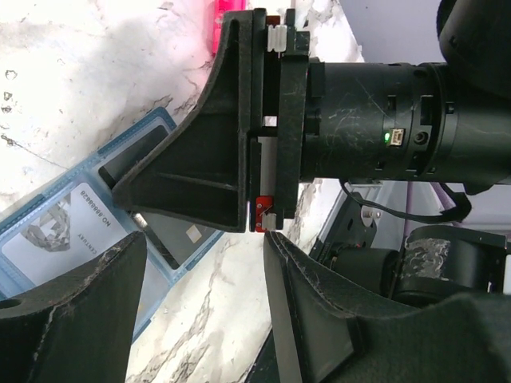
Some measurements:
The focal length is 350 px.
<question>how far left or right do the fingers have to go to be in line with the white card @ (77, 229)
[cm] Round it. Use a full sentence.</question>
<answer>Taken left-right from the claw, the white card @ (77, 229) is located 8 centimeters left.</answer>
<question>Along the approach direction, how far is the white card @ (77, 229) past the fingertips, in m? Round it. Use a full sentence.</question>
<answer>The gripper's remaining advance to be level with the white card @ (77, 229) is 0.03 meters.</answer>
